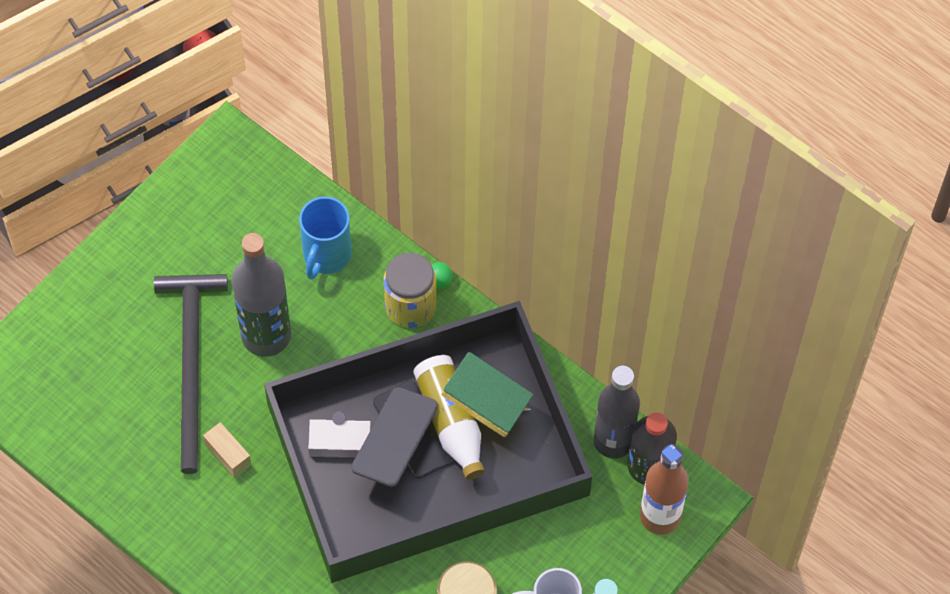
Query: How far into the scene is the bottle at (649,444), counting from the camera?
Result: 12.2 ft
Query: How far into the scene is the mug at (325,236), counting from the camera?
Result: 13.2 ft
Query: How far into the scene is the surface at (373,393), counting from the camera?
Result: 12.8 ft
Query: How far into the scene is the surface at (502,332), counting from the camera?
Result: 12.9 ft
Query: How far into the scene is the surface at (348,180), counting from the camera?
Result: 15.4 ft
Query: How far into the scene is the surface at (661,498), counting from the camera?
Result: 12.1 ft
